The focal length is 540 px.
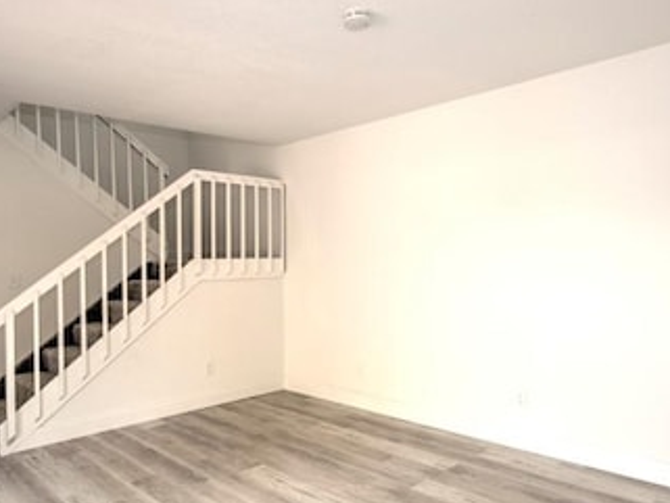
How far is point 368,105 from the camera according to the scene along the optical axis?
4.15 m

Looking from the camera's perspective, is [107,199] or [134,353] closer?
[134,353]

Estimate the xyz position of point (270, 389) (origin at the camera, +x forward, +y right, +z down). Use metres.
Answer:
(5.40, -0.66, 1.40)

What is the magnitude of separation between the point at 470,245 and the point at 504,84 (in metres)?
1.14

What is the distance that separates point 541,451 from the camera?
3.63m

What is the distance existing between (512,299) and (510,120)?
4.09 feet

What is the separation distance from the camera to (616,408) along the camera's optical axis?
10.9 feet

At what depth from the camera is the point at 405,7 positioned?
8.20ft

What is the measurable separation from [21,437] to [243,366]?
6.48ft

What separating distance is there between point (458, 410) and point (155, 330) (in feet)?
8.34

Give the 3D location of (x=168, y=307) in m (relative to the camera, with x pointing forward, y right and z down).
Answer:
(4.58, -1.44, 0.49)

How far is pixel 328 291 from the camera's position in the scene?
5.14m

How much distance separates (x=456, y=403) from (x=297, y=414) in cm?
137

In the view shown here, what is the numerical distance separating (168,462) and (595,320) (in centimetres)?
290

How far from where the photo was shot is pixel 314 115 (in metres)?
4.41

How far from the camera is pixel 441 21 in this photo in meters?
2.67

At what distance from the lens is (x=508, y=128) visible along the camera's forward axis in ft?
12.5

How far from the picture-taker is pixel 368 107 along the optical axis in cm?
421

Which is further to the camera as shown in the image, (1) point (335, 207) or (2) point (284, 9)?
(1) point (335, 207)

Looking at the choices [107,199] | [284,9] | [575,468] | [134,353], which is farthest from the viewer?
[107,199]

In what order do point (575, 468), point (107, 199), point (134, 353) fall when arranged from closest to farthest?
point (575, 468)
point (134, 353)
point (107, 199)

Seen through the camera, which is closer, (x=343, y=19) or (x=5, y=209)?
(x=343, y=19)

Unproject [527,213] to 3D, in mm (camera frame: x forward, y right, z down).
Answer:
(3730, 1306, -253)
